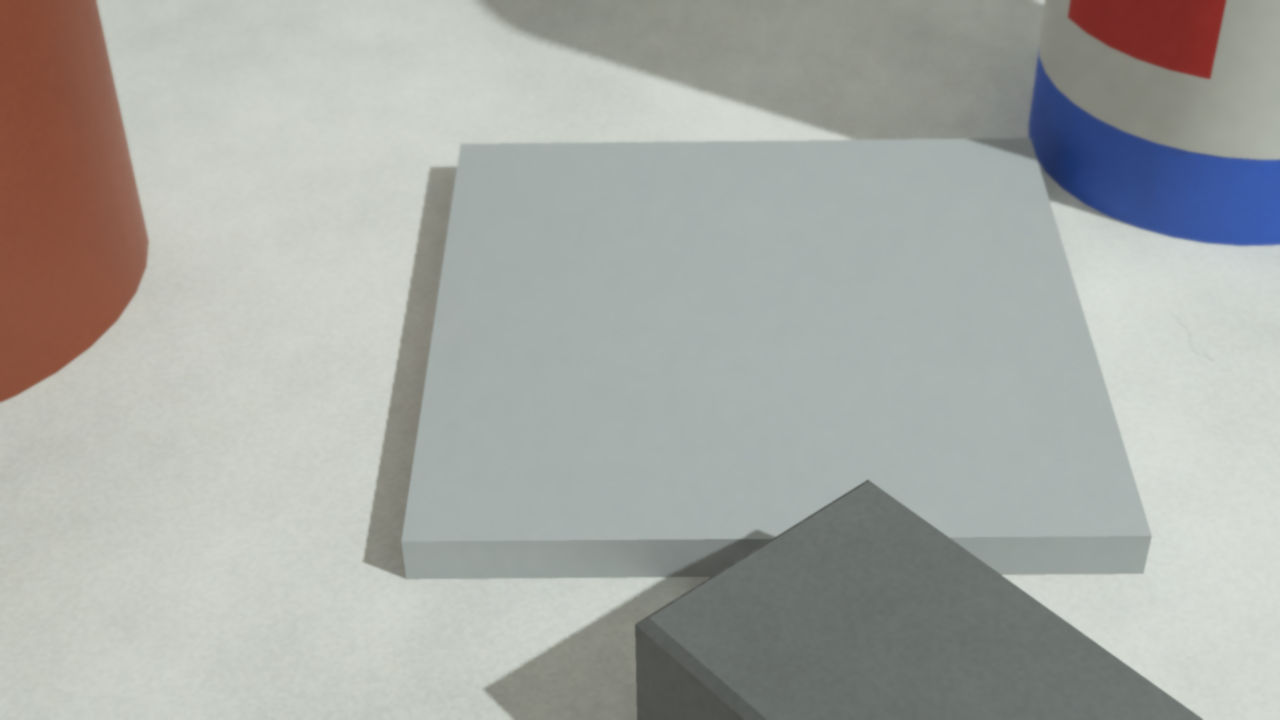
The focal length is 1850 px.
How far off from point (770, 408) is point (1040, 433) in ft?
0.110

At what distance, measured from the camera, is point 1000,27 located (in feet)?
1.063

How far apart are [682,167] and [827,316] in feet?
0.137

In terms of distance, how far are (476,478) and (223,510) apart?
0.107 feet

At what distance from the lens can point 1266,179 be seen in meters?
0.264

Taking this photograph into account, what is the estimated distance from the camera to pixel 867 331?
0.246m

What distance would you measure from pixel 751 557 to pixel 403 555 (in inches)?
1.84

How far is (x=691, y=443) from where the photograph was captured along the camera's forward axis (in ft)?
0.752

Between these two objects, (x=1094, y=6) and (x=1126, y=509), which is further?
(x=1094, y=6)

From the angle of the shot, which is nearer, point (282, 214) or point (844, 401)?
point (844, 401)

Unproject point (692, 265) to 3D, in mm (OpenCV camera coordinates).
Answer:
(7, -13, 259)

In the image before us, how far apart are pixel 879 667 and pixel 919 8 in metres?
0.178

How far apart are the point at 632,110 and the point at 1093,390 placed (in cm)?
10.0

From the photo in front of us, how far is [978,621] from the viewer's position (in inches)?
7.30

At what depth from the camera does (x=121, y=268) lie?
10.25 inches

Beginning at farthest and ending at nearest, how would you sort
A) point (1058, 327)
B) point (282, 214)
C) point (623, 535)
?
point (282, 214) > point (1058, 327) > point (623, 535)

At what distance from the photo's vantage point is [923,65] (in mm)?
314

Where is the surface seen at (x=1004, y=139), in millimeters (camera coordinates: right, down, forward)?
(56, -34, 284)

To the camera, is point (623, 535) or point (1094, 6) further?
point (1094, 6)

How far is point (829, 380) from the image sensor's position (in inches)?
9.39

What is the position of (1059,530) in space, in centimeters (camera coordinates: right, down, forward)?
(4.9, 2.0, 21.6)

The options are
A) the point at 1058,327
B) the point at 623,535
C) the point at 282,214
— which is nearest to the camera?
the point at 623,535

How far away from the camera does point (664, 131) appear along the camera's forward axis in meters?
0.299
